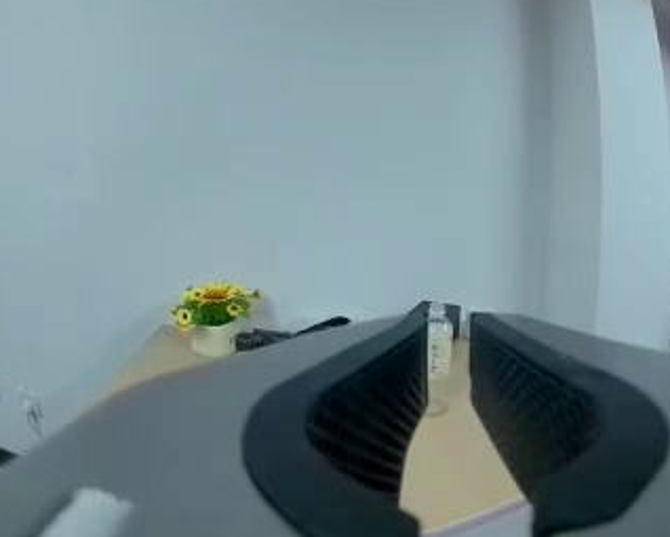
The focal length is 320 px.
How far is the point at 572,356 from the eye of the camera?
7.1 centimetres

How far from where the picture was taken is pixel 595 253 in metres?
0.851

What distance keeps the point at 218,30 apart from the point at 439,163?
0.808 meters

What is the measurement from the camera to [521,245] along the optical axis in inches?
41.23

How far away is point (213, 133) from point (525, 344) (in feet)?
3.176

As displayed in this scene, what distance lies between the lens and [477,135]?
942 mm

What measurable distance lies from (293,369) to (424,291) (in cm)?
99.1

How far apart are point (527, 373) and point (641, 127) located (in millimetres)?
1381

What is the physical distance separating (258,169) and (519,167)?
2.932 feet

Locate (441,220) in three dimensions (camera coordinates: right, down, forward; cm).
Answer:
(33.8, -14.8, 99.1)

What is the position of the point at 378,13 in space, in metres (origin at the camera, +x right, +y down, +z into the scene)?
(0.086, -0.808, 0.814)

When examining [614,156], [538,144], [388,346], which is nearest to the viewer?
[388,346]

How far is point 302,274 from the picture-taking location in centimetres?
98.2

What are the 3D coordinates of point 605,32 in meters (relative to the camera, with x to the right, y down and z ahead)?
(0.974, -0.847, 0.664)

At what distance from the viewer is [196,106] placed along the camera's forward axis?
2.793 ft

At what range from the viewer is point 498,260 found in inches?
41.18

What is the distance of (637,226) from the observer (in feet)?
2.691

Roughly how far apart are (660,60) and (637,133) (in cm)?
49.8

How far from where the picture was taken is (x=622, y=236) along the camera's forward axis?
823 mm

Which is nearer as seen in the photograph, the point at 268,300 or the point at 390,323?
the point at 390,323

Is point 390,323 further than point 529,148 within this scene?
No

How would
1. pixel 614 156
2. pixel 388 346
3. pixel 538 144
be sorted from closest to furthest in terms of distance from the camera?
pixel 388 346 → pixel 614 156 → pixel 538 144

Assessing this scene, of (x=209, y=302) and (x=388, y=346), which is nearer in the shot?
(x=388, y=346)
